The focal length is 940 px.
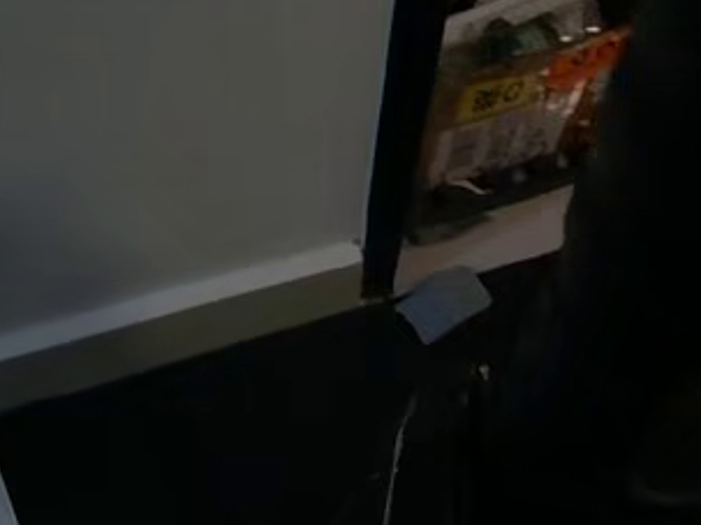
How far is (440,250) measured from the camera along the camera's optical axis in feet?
2.70

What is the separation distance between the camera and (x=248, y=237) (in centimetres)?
68.8

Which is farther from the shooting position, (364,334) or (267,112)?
(364,334)

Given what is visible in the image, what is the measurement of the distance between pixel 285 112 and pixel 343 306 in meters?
0.27

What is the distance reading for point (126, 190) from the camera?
23.38 inches

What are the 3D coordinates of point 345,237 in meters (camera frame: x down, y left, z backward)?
(-0.020, 0.002, -0.734)

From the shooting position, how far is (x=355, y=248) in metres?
0.75

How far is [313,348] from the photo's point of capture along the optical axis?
0.80m

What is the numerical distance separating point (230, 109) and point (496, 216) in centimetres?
36.8

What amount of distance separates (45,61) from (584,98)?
50.7 centimetres

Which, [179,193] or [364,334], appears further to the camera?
[364,334]

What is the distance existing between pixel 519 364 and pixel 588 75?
2.541ft

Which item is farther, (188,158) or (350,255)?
(350,255)

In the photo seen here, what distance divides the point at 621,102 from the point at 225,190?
574 millimetres

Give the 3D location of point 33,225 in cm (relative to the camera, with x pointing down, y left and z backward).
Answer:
(-2.3, 18.7, -59.6)

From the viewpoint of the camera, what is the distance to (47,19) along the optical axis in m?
0.46

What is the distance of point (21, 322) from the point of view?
2.251ft

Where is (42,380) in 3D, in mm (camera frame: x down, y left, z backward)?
(86, 223, -739)

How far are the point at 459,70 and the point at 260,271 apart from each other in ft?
0.74

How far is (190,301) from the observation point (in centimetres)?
71.8

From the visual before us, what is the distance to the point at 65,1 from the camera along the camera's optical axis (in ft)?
1.49
